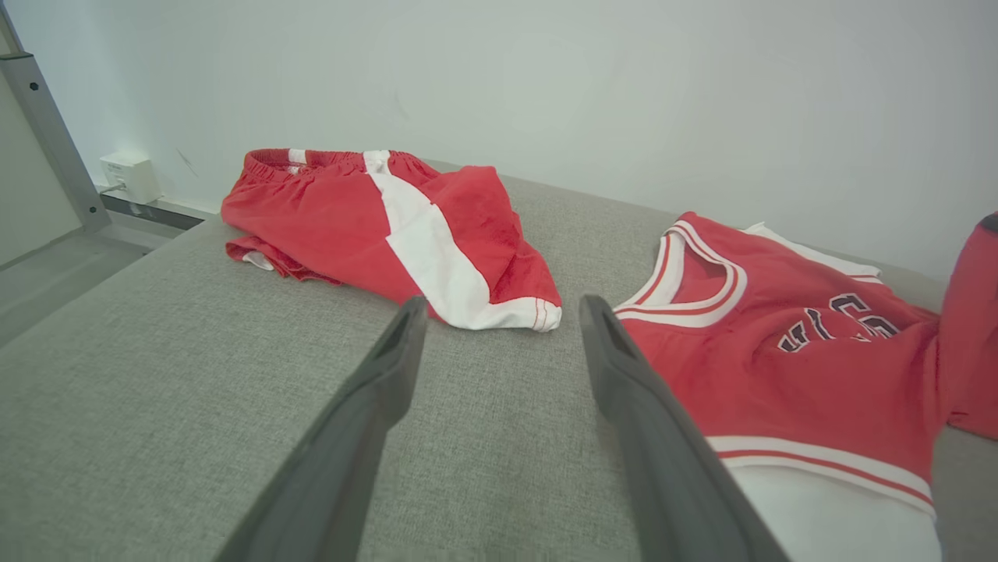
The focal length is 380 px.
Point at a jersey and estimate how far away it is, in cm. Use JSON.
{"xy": [819, 373], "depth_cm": 20.9}
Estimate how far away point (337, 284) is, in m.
0.237
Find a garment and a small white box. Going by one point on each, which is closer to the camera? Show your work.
Garment: pixel (365, 221), depth ≈ 26.4 cm
Small white box: pixel (126, 166), depth ≈ 70.2 cm
Compare the depths: 26.4 < 70.2
Closer: garment
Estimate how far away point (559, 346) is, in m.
0.221
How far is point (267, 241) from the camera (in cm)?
24.5
